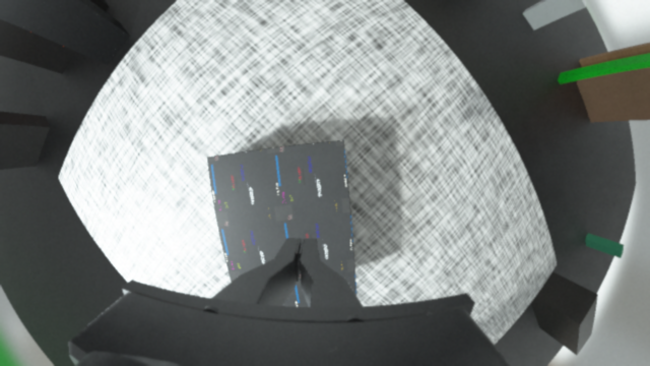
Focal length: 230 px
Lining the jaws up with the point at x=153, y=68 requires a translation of 25.9cm left and 18.8cm up.
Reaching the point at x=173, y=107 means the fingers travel 21.2cm left, 11.8cm up and 19.6cm forward.
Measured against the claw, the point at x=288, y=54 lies left.
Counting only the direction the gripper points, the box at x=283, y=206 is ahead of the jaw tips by 12.4cm.
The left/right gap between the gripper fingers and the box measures 3.0cm left.
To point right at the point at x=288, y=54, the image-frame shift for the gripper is up.
